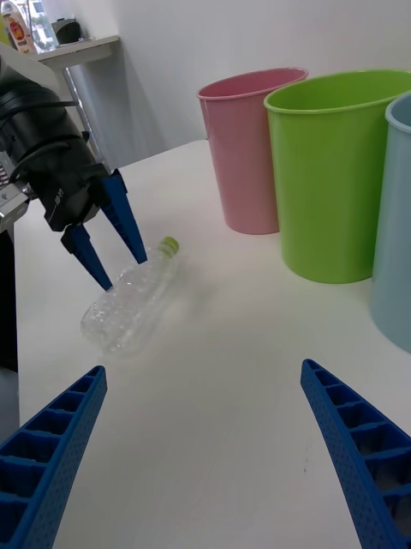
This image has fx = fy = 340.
- Find the depth of the spot at pixel [256, 295]. Answer in centimeters. Leave out the unit.
= 44.4
- What's nearer the camera in this picture, the spot at pixel [52, 144] or the spot at pixel [338, 43]?
= spot at pixel [52, 144]
- I want the one farther from the camera, the spot at pixel [70, 292] or the spot at pixel [324, 315].
= spot at pixel [70, 292]
- From the camera, how far is the spot at pixel [311, 57] in centimeters? Leave out the unit.
= 60.0
- Is the spot at pixel [306, 479] more distant from the camera than 20cm? Yes or no?
= yes
- What is the true 3D distance from the spot at pixel [338, 43] to the spot at pixel [324, 315] in centimeters? Leave out the unit.
= 46.0
